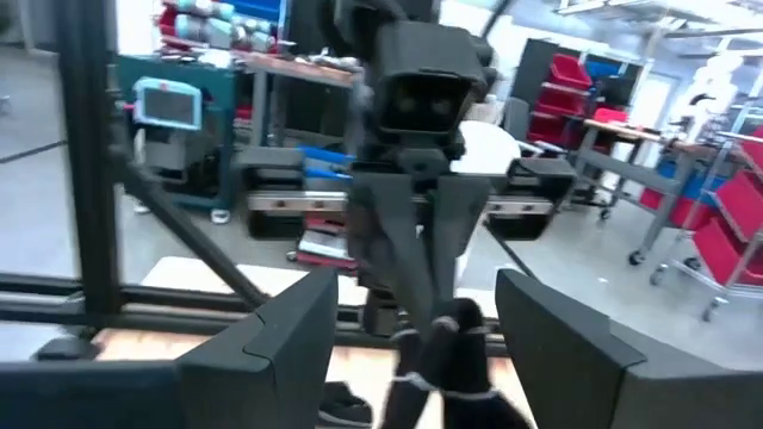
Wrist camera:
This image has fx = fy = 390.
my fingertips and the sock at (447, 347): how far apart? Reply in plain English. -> roughly 4.1cm
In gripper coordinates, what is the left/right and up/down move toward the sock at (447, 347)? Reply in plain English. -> Shift 1.2cm right and 3.5cm down.
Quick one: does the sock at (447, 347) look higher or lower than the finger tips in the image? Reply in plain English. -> The sock at (447, 347) is lower in the image.
